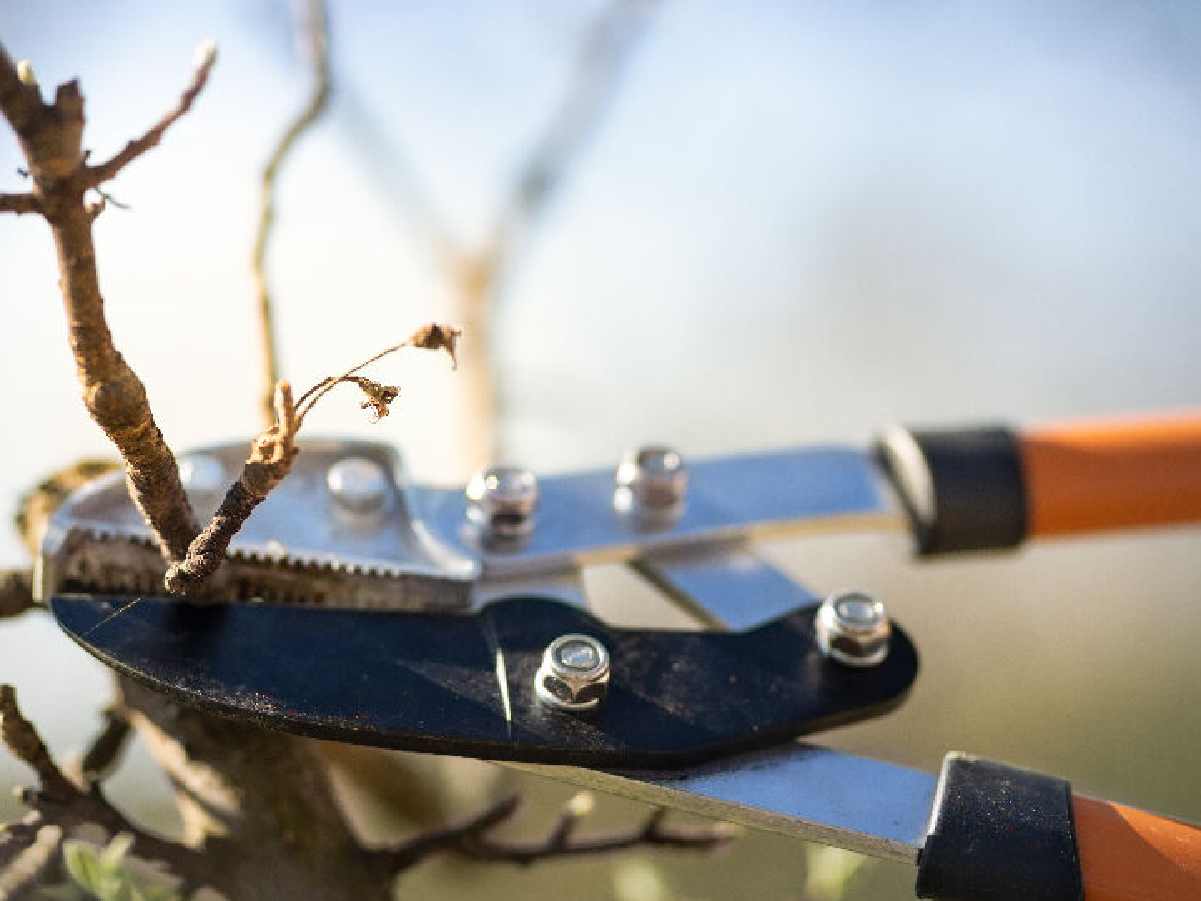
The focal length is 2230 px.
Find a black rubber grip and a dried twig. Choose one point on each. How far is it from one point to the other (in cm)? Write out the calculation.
Black rubber grip: at (1003, 845), depth ≈ 43.0 cm
Dried twig: at (548, 845), depth ≈ 47.7 cm
Gap in the image plane ≈ 8.8 cm
Depth gap = 47.7 - 43.0 = 4.7 cm
Straight-line distance = sqrt(gap in the image plane^2 + depth gap^2) = sqrt(8.8^2 + 4.7^2) = 10.0 cm
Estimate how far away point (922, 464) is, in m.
0.520
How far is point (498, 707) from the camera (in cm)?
43.9
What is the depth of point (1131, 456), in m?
0.506
